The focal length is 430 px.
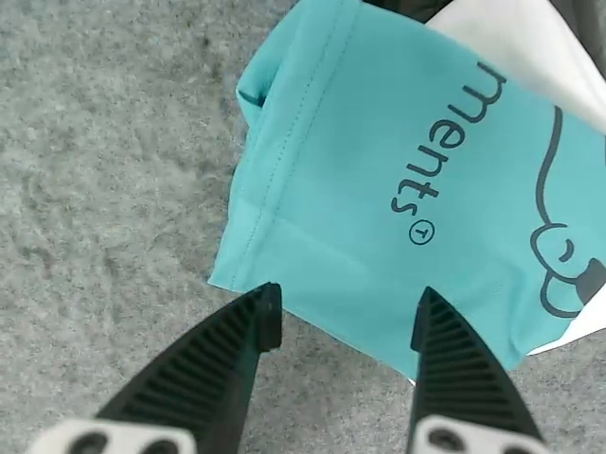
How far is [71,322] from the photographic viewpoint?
9.96 inches

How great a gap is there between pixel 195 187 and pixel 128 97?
0.178 feet

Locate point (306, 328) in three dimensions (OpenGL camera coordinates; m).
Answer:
(0.005, -0.062, -0.252)

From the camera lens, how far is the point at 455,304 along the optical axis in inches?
7.74

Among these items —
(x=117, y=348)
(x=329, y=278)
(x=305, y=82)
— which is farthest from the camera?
(x=117, y=348)

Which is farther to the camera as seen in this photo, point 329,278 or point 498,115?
point 329,278

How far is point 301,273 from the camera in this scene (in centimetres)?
19.6

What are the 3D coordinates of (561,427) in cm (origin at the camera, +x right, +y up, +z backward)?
(16.7, -13.0, -27.3)

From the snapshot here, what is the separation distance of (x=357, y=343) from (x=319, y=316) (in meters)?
0.024

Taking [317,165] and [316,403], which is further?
[316,403]

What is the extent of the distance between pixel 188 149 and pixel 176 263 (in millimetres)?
64

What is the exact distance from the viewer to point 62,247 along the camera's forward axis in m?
0.239

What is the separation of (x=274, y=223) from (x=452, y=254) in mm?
79

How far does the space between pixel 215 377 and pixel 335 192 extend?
3.86 inches

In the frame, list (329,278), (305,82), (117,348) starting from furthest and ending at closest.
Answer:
(117,348) > (329,278) > (305,82)

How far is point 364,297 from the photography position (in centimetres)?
20.0

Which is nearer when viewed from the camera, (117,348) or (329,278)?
(329,278)

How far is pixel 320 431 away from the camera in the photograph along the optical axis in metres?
0.274

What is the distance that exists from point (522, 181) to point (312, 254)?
8.8cm

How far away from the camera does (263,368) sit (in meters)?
0.261

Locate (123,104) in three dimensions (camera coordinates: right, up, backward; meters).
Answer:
(-0.087, 0.059, -0.215)

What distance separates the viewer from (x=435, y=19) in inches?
6.80

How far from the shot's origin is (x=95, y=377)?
10.43 inches
